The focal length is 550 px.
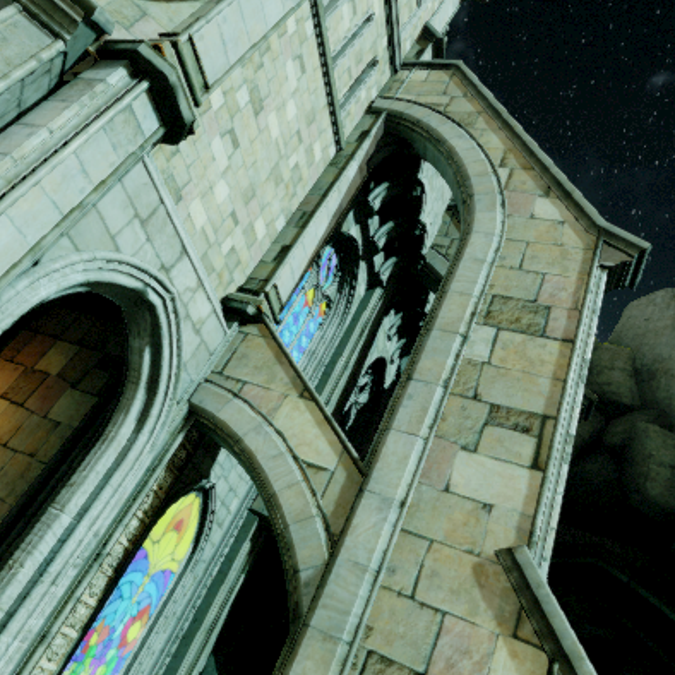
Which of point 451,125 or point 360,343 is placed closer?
point 451,125

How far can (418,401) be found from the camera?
7.53 m

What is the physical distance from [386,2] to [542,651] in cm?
1309

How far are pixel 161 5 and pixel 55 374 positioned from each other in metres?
6.59

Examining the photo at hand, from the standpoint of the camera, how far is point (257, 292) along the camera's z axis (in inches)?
374

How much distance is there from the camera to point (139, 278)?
6.84 metres

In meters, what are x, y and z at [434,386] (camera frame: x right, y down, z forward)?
(1.33, 0.68, 7.65)

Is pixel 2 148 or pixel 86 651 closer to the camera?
pixel 2 148

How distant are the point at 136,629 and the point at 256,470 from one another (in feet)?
15.5

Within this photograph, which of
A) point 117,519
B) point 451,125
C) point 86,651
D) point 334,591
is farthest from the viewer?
point 451,125

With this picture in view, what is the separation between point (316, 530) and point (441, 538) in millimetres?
1490

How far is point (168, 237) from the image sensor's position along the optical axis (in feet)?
23.6

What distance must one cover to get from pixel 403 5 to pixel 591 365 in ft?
42.6

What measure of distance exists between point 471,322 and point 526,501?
2790 millimetres

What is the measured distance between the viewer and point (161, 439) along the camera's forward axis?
7.79 metres

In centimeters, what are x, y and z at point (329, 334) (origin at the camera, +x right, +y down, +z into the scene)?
(-22, -7, 1394)

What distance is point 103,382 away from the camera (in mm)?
9751

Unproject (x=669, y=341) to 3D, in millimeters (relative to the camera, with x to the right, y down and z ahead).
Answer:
(10966, 144, 18576)

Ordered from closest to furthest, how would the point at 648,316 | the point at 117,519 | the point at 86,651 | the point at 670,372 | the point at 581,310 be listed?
the point at 117,519 → the point at 581,310 → the point at 86,651 → the point at 670,372 → the point at 648,316

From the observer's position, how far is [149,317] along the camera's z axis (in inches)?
295

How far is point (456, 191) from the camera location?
1092 cm

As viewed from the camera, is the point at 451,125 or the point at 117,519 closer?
the point at 117,519

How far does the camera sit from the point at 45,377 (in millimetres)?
10069
